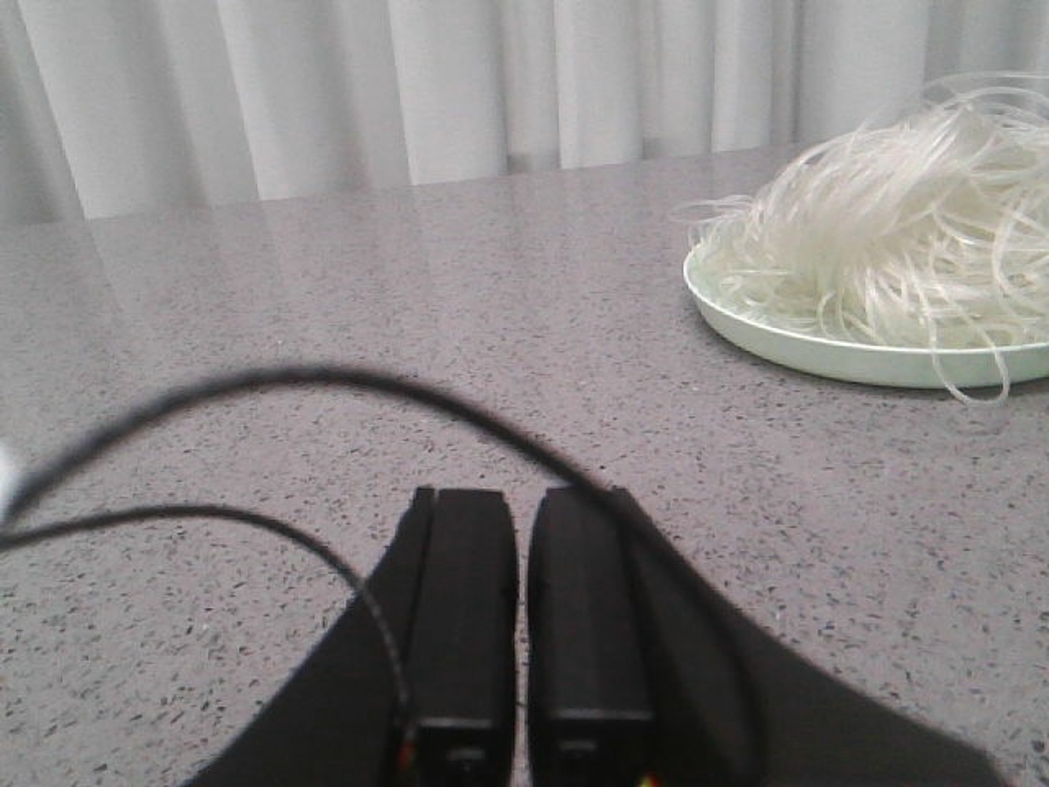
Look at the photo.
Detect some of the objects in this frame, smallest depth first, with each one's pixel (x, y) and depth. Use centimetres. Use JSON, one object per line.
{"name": "pale green plate", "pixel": [912, 368], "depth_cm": 28.4}
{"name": "white rice noodles", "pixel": [928, 228], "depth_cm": 30.0}

